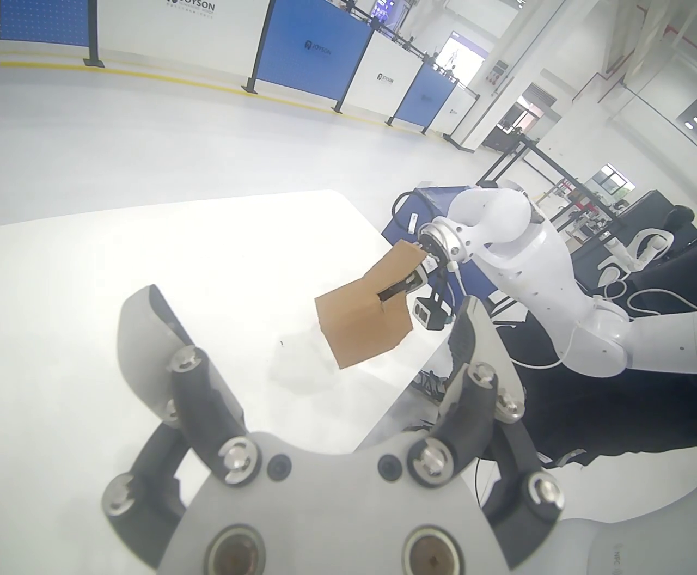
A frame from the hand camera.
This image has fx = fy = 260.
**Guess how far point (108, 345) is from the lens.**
roughly 0.34 m

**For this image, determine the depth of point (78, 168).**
roughly 1.29 m

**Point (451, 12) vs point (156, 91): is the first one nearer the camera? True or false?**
false

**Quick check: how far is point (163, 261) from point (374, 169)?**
roughly 3.13 m

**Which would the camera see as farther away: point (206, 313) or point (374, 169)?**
point (374, 169)

